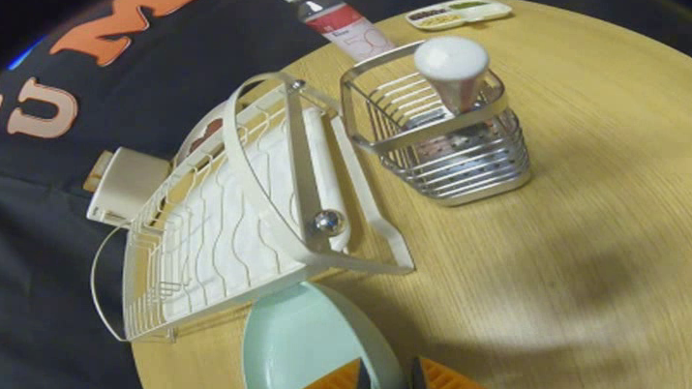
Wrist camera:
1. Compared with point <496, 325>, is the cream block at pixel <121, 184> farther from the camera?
Yes
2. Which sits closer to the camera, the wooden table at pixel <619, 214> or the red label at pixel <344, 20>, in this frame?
The wooden table
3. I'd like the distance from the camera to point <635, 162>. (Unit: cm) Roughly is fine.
13 centimetres
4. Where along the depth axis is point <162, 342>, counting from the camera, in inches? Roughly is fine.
16 inches
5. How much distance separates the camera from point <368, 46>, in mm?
314 millimetres
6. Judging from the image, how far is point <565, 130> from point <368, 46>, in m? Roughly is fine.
0.23 metres
